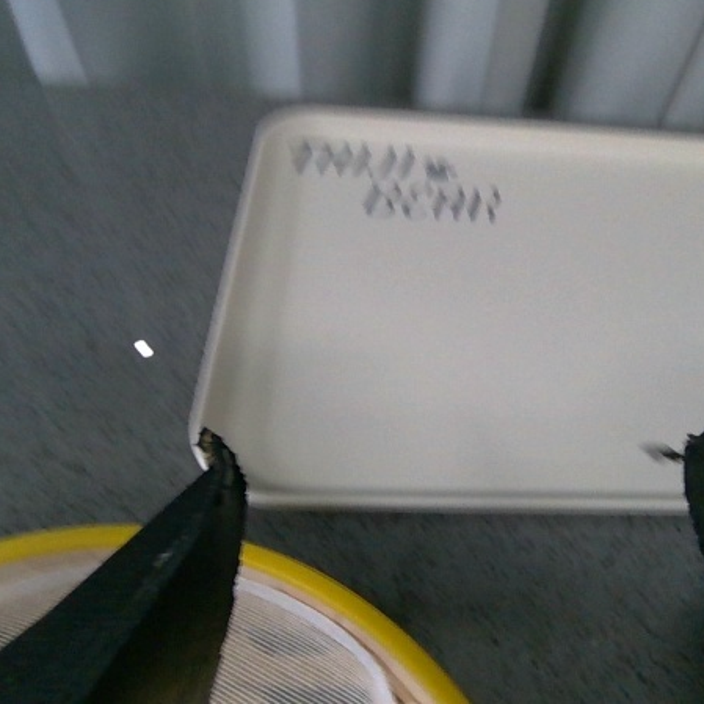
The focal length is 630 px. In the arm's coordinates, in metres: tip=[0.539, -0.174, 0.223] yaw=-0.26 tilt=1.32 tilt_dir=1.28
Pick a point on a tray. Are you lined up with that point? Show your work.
Tray: at (472, 311)
Going straight down, the gripper lands at: (387, 633)
Offset right in the picture ≈ 0.048 m
Offset up in the picture ≈ 0.178 m
Picture right, in the arm's axes = (cos(yaw), sin(yaw)) = (cos(-0.26), sin(-0.26)) = (0.966, -0.257)
Picture up, in the arm's axes = (-sin(yaw), cos(yaw)) = (0.257, 0.966)
Move = offset right × picture right + offset up × picture up = 0.048 × (0.966, -0.257) + 0.178 × (0.257, 0.966) = (0.092, 0.160) m
Target = tip + move = (0.539, -0.174) + (0.092, 0.160) = (0.631, -0.014) m
Length of the move = √(0.092² + 0.160²) = 0.185 m
Lined up (within 0.02 m)? 0.185 ≥ 0.02, so no
